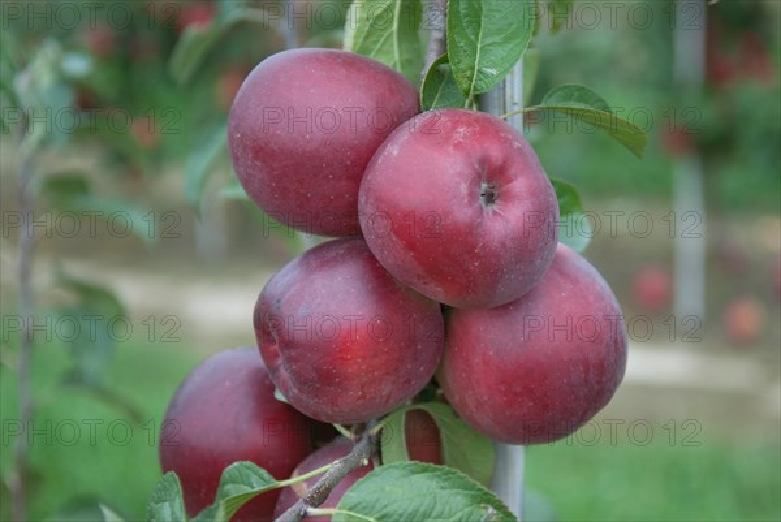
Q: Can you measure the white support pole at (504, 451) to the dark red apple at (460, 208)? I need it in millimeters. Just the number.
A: 137
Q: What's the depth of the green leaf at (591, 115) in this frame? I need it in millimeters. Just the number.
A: 584
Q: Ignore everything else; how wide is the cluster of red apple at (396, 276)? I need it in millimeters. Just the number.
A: 175
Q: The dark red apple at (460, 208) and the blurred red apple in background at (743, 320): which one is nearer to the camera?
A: dark red apple
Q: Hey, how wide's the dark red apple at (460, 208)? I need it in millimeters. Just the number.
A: 74
